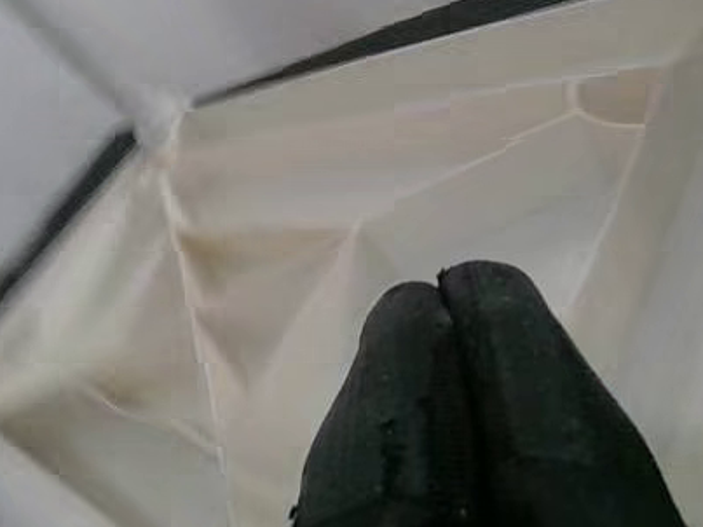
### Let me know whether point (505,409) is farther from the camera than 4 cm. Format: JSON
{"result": true}

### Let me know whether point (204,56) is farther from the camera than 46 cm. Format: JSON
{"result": true}

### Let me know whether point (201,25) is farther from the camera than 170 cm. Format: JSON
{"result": false}

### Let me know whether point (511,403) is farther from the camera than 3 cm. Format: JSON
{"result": true}

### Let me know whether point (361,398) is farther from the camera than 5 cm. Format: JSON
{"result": true}

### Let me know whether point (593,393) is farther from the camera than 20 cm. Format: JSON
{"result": false}

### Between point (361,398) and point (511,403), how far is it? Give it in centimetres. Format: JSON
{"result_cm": 1.4}

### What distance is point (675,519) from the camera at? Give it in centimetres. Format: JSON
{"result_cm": 6.1}

